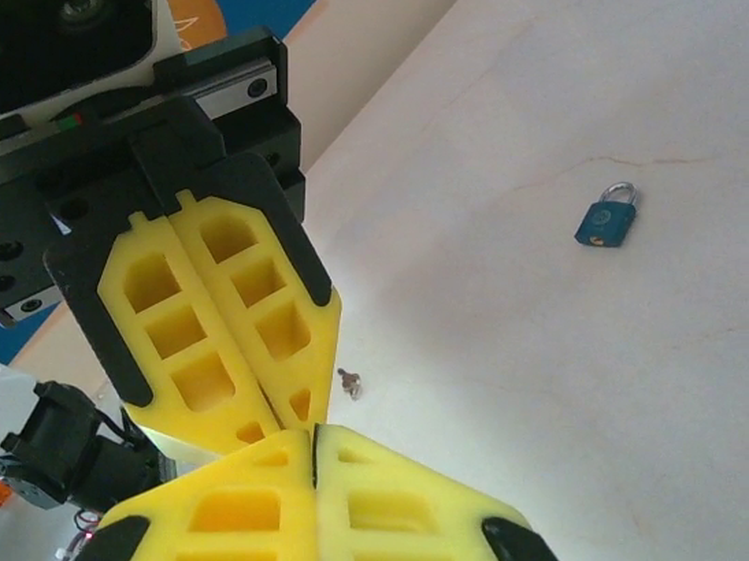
Input: Width of the padlock please. Give it in centimetres. Return JSON.
Output: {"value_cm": 2.4}
Input: For this image, determine the depth of the padlock. Give it in centimetres. Return JSON.
Output: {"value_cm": 29.8}
